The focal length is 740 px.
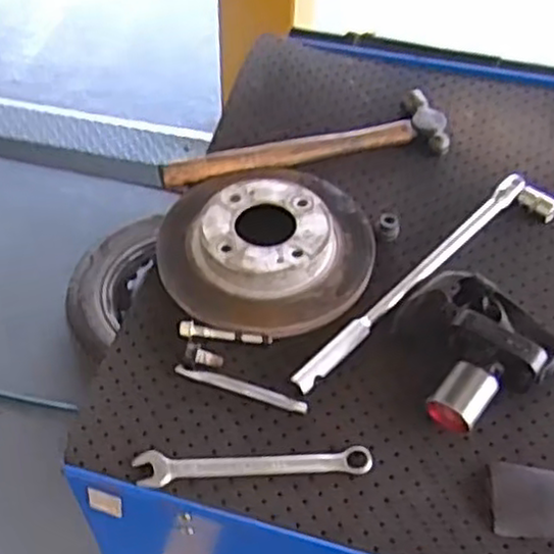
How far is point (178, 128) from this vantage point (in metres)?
2.572

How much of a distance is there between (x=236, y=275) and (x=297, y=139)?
0.759ft

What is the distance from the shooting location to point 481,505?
626mm

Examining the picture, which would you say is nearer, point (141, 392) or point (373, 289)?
point (141, 392)

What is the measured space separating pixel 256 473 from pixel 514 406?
0.828 ft

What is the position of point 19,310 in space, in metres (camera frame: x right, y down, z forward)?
(-0.738, 0.096, 2.078)

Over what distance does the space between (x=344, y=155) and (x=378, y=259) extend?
16.1 centimetres

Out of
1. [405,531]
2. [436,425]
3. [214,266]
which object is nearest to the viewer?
[405,531]

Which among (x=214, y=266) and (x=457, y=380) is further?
(x=214, y=266)

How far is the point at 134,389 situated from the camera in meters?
0.687

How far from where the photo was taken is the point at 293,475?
640 mm

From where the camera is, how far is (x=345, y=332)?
0.731 m

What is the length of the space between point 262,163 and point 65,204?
1.432 meters

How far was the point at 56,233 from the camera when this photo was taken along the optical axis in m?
2.126

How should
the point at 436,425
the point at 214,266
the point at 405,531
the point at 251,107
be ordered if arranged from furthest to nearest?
the point at 251,107 → the point at 214,266 → the point at 436,425 → the point at 405,531

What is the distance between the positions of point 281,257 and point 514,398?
0.853 ft

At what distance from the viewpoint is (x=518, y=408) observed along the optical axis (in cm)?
70.3

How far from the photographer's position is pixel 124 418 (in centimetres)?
66.9

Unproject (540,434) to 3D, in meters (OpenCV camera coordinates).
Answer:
(0.237, 0.144, 0.682)

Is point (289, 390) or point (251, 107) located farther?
point (251, 107)

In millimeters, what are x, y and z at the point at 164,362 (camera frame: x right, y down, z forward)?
(-110, 84, 712)

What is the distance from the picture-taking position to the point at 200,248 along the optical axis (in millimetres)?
774

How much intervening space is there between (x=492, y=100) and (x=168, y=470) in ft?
2.039
